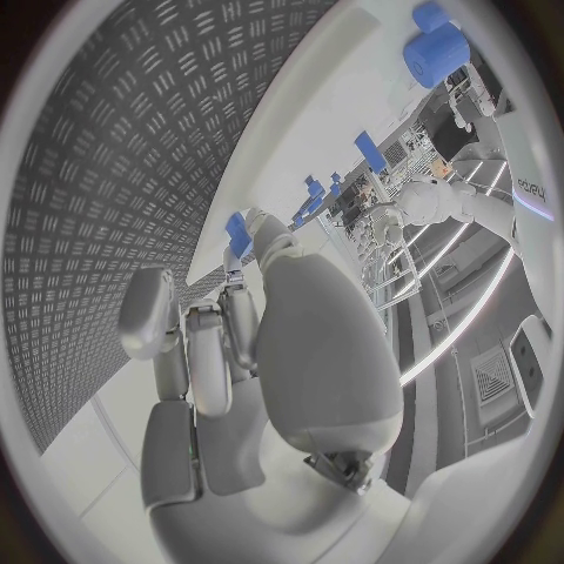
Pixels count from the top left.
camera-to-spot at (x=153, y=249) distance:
8.5 cm.
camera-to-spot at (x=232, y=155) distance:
7.9 cm.
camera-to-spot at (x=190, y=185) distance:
7.4 cm.
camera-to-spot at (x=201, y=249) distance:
12.9 cm.
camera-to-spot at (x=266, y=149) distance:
8.2 cm.
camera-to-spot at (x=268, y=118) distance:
6.2 cm.
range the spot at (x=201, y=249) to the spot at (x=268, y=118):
10.0 cm.
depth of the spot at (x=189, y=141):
5.3 cm.
